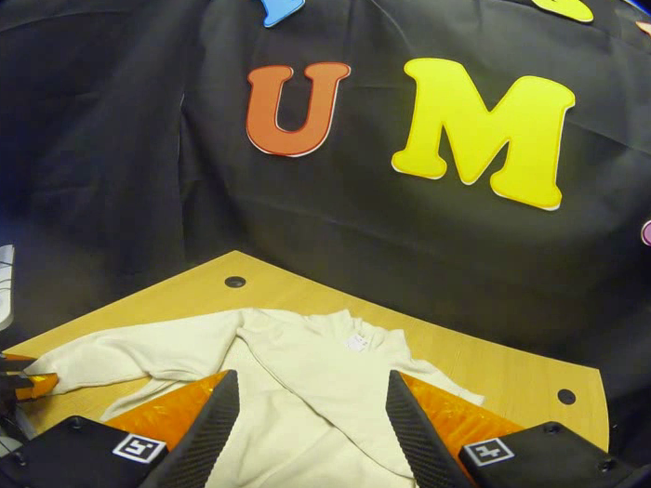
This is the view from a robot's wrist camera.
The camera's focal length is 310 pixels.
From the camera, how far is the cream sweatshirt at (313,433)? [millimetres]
320 millimetres.
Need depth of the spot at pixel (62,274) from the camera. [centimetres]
75.7 centimetres.
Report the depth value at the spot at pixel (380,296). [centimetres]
72.6 centimetres.
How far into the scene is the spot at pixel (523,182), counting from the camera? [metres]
0.492 metres.
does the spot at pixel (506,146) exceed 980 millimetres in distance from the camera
No.
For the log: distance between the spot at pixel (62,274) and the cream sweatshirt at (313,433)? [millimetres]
1043 millimetres.
